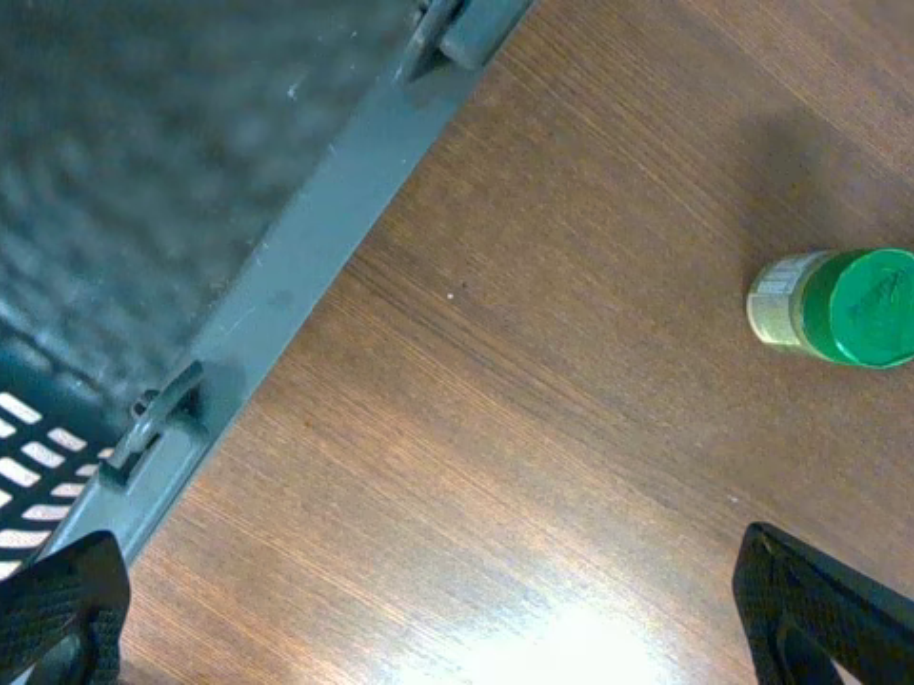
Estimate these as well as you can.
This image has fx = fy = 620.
- Depth to the green-lidded jar, please. Measure in cm.
- 34 centimeters.
- Is the green-lidded jar right of the gripper or left of it?
- Right.
